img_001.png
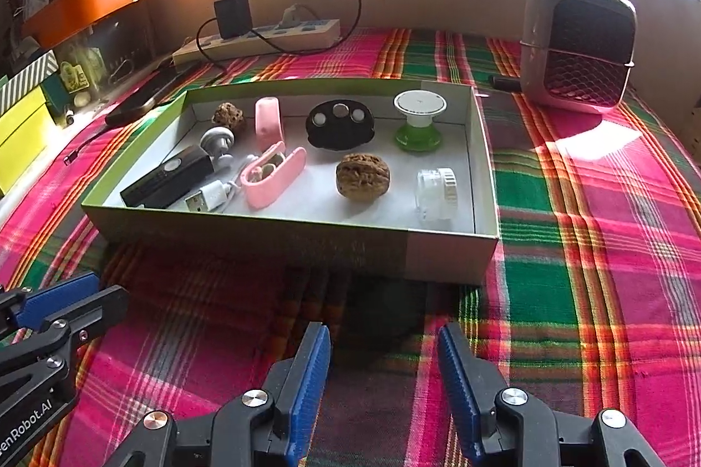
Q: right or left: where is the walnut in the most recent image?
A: left
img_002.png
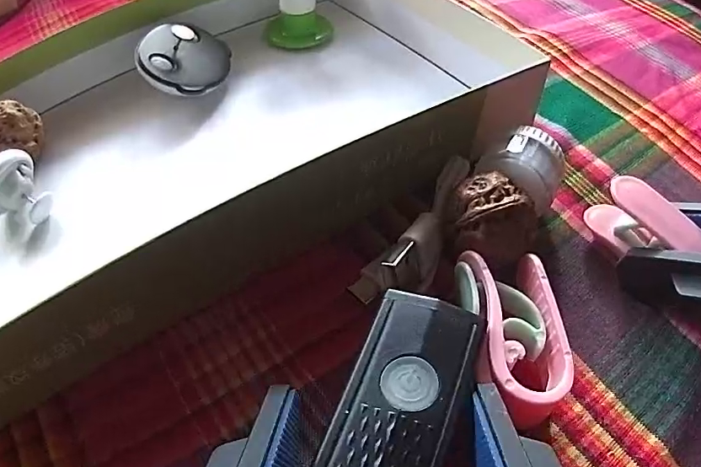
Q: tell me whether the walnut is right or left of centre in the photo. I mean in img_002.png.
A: right
